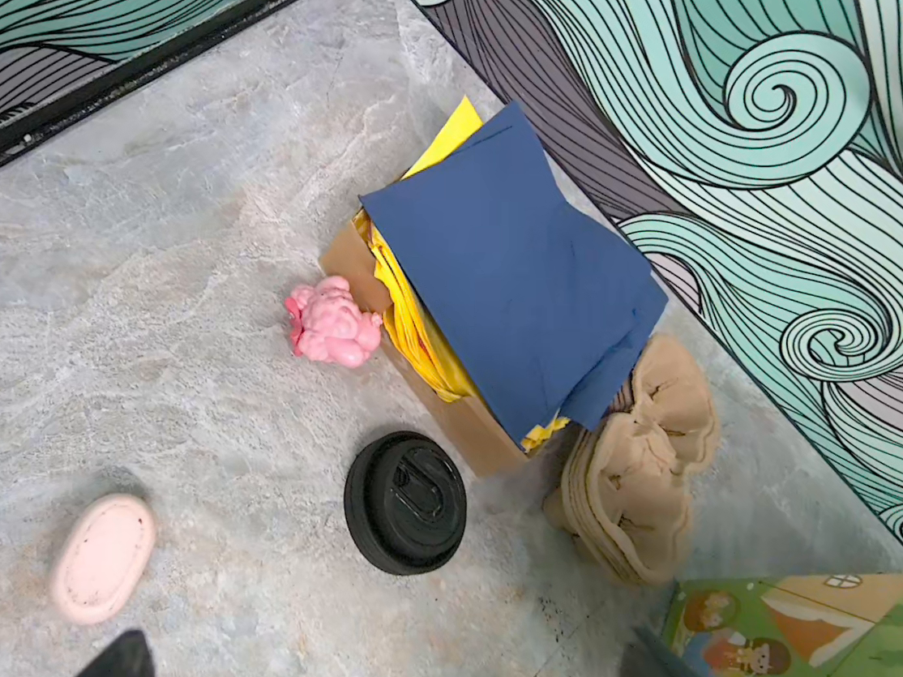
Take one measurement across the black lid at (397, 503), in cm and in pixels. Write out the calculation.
True size: about 8.4 cm
Edges: (345, 511), (464, 495)
Apparent size = sqrt((464 - 345)^2 + (511 - 495)^2) = 120 px
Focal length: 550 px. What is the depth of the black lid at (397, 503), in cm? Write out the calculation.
Distance = focal length * true size / apparent size = 550 * 8.4 / 120 = 38.5 cm
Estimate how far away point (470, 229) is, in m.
0.43
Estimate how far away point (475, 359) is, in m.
0.38
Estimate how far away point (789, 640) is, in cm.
38.6
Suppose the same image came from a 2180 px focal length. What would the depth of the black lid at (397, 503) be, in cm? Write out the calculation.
Distance = focal length * true size / apparent size = 2180 * 8.4 / 120 = 152.6 cm
